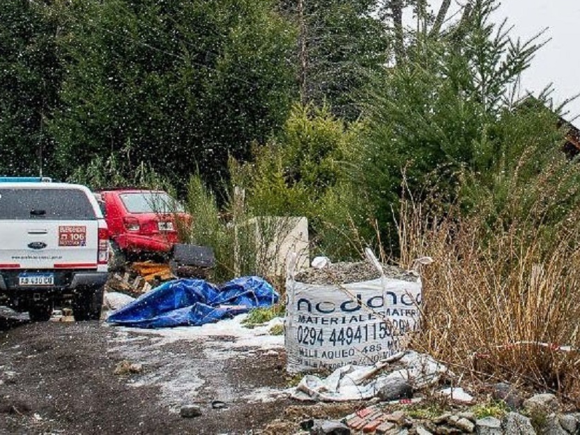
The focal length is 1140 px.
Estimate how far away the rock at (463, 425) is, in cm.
771.1
